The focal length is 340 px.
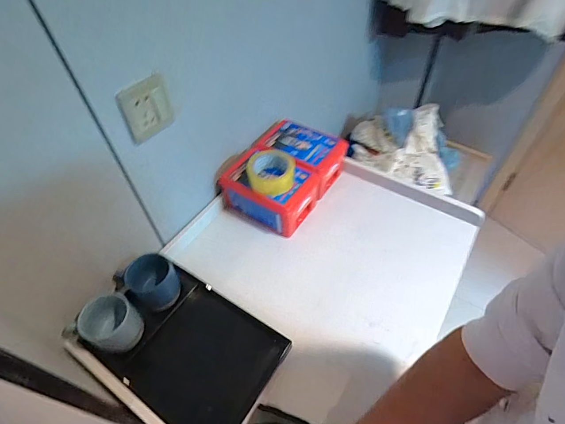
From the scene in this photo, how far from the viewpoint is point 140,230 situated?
679mm

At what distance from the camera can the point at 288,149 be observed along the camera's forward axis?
844 mm

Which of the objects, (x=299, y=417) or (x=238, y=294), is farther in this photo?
(x=238, y=294)

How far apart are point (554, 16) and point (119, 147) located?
1.23 m

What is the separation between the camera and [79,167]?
1.748 ft

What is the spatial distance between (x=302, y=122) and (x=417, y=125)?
923 millimetres

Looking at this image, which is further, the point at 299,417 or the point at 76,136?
the point at 299,417

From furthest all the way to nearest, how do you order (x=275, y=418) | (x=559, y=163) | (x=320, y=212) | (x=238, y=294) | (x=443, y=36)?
(x=559, y=163), (x=443, y=36), (x=320, y=212), (x=238, y=294), (x=275, y=418)

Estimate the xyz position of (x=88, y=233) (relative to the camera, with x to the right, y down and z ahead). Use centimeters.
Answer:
(-34.2, 3.8, 60.3)

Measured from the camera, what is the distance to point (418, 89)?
1557 mm

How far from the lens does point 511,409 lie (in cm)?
39.7

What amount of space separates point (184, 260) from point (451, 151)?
127.3 cm

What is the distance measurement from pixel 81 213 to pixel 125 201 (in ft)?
0.24

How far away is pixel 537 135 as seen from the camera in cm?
149.6

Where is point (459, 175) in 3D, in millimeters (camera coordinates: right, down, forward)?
(767, -156, 1478)

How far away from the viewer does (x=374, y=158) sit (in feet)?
3.94

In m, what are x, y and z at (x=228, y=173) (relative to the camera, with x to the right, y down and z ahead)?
(-0.128, -0.091, 0.806)

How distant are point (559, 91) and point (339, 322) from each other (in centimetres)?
134.9

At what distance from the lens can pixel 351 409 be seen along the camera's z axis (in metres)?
0.57

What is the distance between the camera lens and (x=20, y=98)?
0.44 m

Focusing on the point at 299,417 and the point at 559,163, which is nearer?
the point at 299,417

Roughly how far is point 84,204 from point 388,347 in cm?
59.5

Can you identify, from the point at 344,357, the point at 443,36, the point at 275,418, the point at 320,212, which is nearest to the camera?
the point at 275,418
